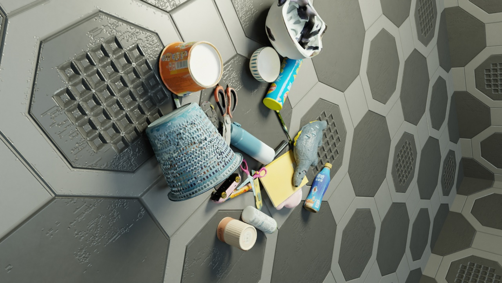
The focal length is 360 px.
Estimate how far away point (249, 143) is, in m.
1.16
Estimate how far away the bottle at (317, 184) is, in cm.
151.7
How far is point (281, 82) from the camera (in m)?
1.24
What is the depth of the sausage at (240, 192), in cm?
120.3
